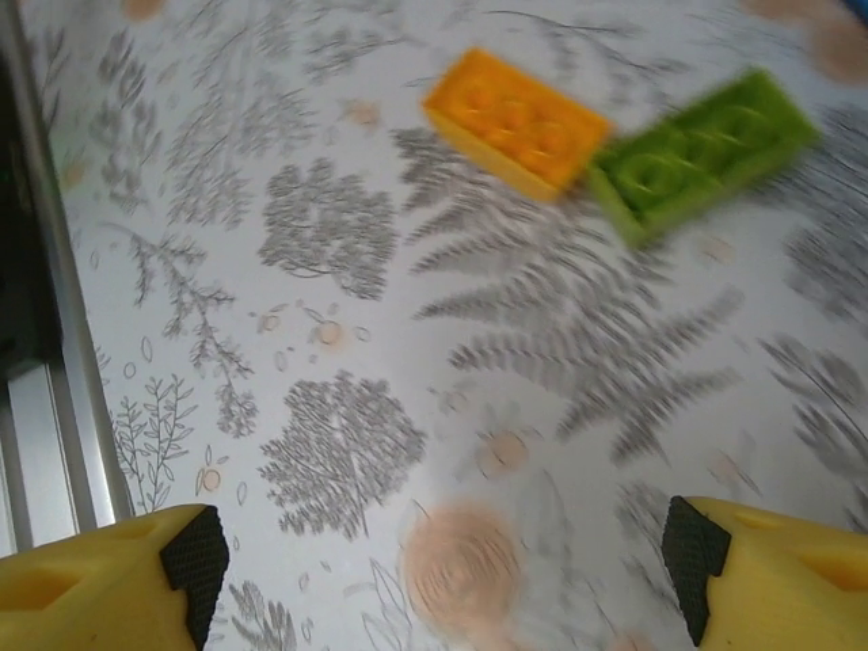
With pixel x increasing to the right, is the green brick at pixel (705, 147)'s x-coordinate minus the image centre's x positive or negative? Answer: Positive.
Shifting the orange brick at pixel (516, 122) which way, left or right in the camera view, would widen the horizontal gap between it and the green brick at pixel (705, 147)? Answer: Left.
